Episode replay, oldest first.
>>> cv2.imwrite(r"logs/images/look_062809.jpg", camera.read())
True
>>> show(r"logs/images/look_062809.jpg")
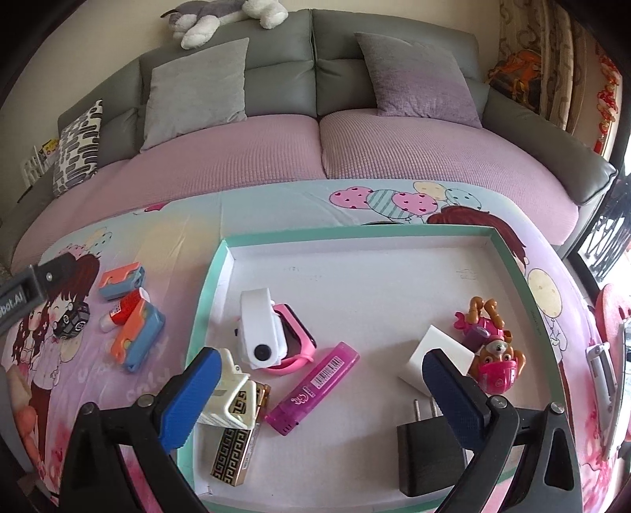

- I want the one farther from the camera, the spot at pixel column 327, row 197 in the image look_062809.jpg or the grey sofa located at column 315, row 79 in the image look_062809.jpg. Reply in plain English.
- Comparing how far the spot at pixel column 327, row 197 in the image look_062809.jpg and the grey sofa located at column 315, row 79 in the image look_062809.jpg are from the camera, the farther is the grey sofa located at column 315, row 79 in the image look_062809.jpg.
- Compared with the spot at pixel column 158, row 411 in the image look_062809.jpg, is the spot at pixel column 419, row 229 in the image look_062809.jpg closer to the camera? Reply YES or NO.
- NO
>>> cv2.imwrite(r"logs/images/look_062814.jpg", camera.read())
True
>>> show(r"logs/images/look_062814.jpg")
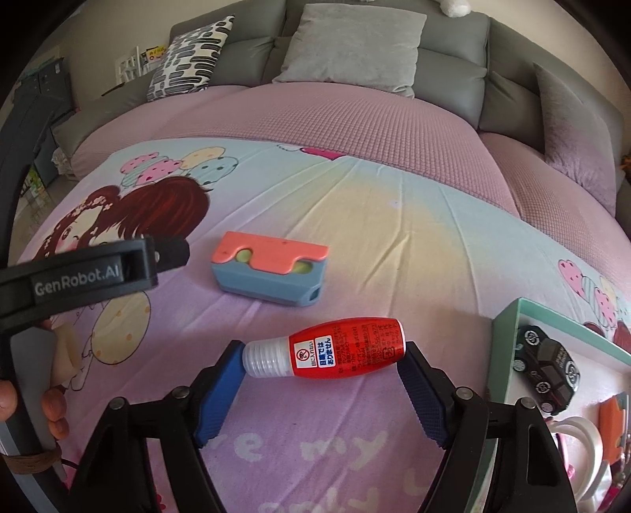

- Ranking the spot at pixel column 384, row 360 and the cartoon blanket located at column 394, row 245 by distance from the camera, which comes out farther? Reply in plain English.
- Of the pair the spot at pixel column 384, row 360 and the cartoon blanket located at column 394, row 245, the one farther out is the cartoon blanket located at column 394, row 245.
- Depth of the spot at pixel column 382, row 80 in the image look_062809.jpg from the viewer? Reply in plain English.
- As far as I can tell, the spot at pixel column 382, row 80 in the image look_062809.jpg is 0.553 m from the camera.
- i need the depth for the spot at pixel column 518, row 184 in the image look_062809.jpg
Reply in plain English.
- From the lens, the spot at pixel column 518, row 184 in the image look_062809.jpg is about 0.388 m away.
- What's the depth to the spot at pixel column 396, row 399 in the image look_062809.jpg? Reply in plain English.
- Along the camera's viewing axis, the spot at pixel column 396, row 399 in the image look_062809.jpg is 0.153 m out.
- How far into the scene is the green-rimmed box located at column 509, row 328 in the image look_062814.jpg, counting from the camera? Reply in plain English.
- The green-rimmed box located at column 509, row 328 in the image look_062814.jpg is at a depth of 0.108 m.
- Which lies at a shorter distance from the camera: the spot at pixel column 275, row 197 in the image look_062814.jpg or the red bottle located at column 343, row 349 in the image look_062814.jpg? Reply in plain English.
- Weighing the spot at pixel column 275, row 197 in the image look_062814.jpg against the red bottle located at column 343, row 349 in the image look_062814.jpg for camera distance, the nearer is the red bottle located at column 343, row 349 in the image look_062814.jpg.
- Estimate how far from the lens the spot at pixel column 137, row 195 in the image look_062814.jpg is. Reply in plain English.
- Looking through the camera, the spot at pixel column 137, row 195 in the image look_062814.jpg is about 0.203 m away.
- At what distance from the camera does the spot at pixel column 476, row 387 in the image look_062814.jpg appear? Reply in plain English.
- The range from the camera to the spot at pixel column 476, row 387 in the image look_062814.jpg is 0.112 m.
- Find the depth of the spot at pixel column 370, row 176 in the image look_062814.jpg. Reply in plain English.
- The camera is separated from the spot at pixel column 370, row 176 in the image look_062814.jpg by 0.223 m.
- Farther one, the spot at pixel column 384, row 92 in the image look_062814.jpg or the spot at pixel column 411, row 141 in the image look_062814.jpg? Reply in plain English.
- From the camera's viewpoint, the farther of the spot at pixel column 384, row 92 in the image look_062814.jpg and the spot at pixel column 411, row 141 in the image look_062814.jpg is the spot at pixel column 384, row 92 in the image look_062814.jpg.
